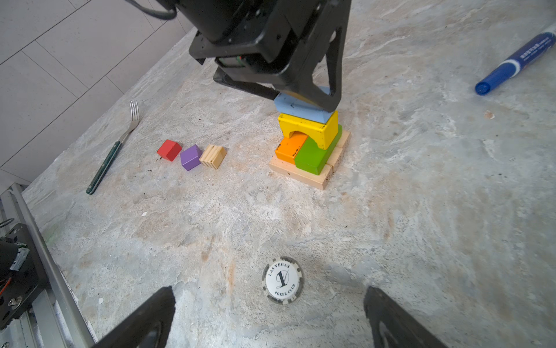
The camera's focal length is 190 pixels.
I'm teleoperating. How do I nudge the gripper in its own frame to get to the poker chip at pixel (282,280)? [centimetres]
The TCP reaches the poker chip at pixel (282,280) after a tool-frame translation of 1.7 centimeters right, 7.2 centimeters down and 6.9 centimeters forward.
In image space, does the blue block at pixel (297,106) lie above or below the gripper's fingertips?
The blue block at pixel (297,106) appears above the gripper's fingertips in the photo.
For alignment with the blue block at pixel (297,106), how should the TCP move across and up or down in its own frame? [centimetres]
The offset is 3.2 centimeters right and 6.7 centimeters up.
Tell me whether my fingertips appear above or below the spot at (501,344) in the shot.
In the shot, the fingertips are above the spot at (501,344).
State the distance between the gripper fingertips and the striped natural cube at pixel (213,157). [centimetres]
Close to 23.0 centimeters.
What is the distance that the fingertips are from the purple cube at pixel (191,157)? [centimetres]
Roughly 25.9 centimeters.
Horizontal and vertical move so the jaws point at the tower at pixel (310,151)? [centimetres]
That's 5.0 centimeters right and 2.3 centimeters up.
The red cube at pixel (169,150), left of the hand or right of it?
That's left.
